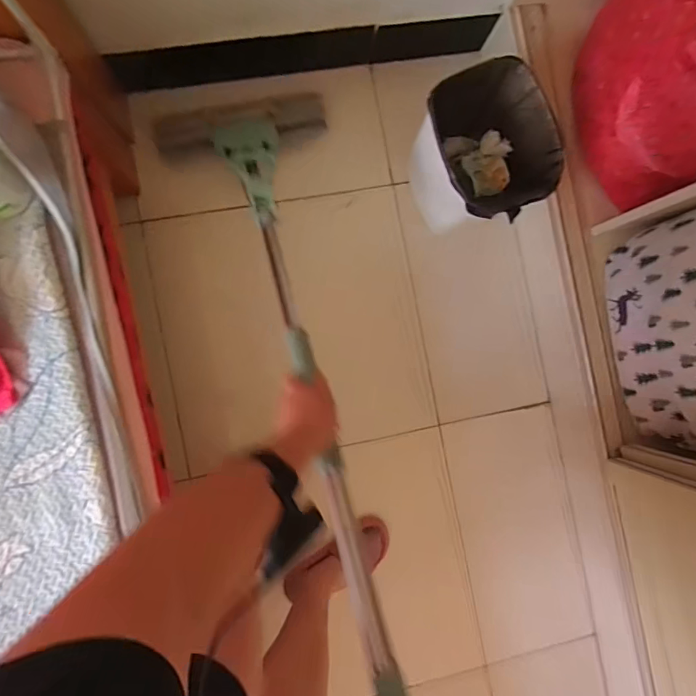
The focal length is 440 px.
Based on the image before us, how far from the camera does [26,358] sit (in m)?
0.63

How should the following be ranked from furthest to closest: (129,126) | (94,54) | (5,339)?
(129,126) > (94,54) > (5,339)

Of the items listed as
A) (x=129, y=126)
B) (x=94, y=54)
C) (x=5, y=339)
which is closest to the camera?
(x=5, y=339)

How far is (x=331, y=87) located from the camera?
101.4 cm

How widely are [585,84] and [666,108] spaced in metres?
0.18

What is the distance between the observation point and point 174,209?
1.00 m

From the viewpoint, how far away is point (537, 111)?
2.617 ft

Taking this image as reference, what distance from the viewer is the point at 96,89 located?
2.785 ft

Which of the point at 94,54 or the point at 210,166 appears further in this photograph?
the point at 210,166

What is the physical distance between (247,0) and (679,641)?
149.2 centimetres

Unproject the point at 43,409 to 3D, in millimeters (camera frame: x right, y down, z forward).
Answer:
(-442, 89, 644)

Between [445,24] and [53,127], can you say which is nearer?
[53,127]

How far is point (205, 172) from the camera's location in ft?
3.27

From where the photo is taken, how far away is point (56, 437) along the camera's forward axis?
64.5 cm

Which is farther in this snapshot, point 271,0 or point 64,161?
point 271,0

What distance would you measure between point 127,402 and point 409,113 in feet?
2.80

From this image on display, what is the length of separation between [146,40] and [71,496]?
0.85m

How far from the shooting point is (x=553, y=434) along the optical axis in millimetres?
1055

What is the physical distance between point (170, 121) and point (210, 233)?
242 millimetres

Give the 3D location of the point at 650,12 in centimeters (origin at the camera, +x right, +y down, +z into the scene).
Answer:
(48.7, -54.1, 71.5)

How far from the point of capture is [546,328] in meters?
1.03

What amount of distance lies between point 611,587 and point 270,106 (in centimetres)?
130.7

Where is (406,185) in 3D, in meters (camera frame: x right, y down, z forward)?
(0.137, -0.379, 1.036)
